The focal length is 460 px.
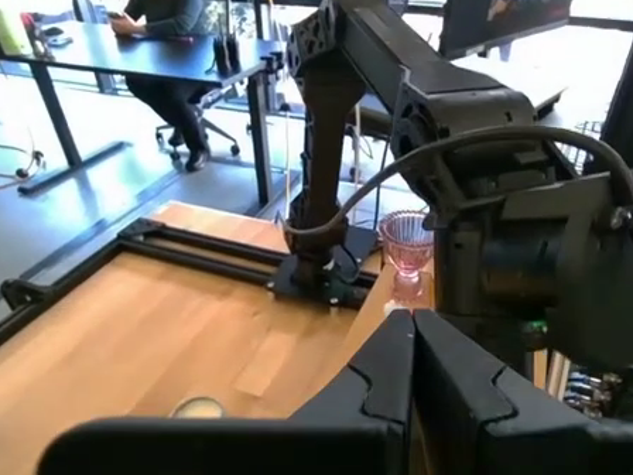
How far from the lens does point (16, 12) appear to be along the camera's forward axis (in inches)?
86.60

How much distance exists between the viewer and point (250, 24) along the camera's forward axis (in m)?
3.373

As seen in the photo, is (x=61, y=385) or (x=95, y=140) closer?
(x=61, y=385)

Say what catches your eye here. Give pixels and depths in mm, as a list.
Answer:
- person (171,12): 2540 mm
- dark desk (95,54): 2290 mm
- wheeled office chair (216,135): 3410 mm

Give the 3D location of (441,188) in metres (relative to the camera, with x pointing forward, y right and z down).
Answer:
(0.236, 0.066, -0.026)

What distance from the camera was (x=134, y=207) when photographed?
8.803 feet

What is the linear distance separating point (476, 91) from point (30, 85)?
498.8 cm

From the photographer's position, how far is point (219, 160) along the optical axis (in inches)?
124.35

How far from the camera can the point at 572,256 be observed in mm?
173

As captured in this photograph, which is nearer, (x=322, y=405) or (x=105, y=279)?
(x=322, y=405)

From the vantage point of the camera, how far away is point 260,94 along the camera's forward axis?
228.4 centimetres

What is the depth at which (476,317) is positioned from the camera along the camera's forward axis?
240 millimetres

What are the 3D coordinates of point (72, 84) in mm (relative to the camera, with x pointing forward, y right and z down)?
(4382, -2175, -1377)

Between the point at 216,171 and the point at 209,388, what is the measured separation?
254.5cm

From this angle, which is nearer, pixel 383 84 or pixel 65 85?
pixel 383 84

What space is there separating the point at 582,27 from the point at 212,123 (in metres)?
2.508

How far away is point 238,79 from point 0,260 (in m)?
1.406

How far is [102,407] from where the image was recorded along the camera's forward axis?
23.05 inches
